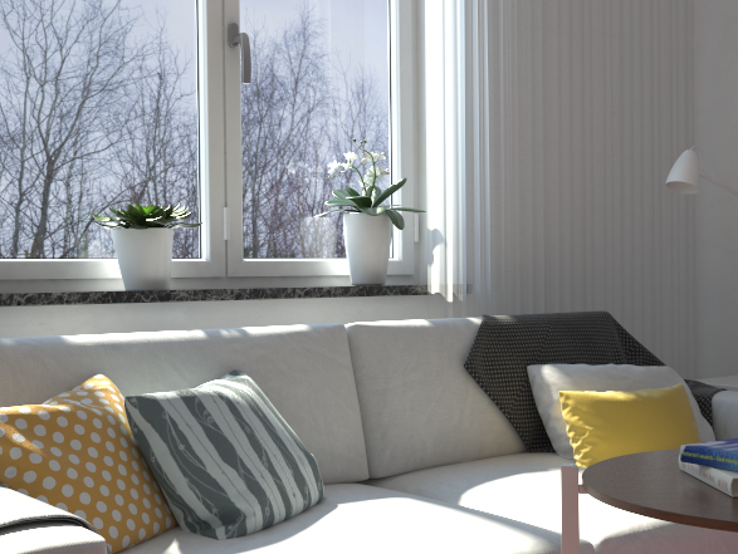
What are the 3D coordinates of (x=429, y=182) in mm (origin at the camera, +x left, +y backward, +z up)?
(-184, -3395, 287)

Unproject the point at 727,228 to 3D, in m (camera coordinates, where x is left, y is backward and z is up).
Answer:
(-1.35, -4.19, 0.18)

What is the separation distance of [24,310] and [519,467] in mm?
1292

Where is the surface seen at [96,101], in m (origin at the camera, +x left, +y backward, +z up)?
(0.75, -3.07, 0.48)

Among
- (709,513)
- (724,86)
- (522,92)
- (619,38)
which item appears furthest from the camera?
(724,86)

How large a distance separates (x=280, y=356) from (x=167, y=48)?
1.05 meters

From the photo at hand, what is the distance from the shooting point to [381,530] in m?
2.20

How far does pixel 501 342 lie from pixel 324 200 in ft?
2.54

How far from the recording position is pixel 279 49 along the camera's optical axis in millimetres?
3440

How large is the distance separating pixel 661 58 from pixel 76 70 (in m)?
2.15

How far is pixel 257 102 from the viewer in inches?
133

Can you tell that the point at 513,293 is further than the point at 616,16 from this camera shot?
No

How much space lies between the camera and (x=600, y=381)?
3109 mm

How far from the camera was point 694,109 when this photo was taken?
4.30 meters

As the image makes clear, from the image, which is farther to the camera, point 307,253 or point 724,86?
point 724,86

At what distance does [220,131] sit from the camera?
3.27 metres

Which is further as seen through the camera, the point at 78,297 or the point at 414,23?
the point at 414,23

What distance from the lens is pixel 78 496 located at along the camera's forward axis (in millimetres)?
2005

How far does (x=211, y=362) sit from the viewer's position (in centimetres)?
259

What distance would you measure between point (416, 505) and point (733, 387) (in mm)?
1539

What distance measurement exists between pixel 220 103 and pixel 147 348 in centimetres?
101

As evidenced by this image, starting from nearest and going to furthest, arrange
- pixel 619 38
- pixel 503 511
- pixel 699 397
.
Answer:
pixel 503 511 → pixel 699 397 → pixel 619 38

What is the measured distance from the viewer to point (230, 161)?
3286 mm
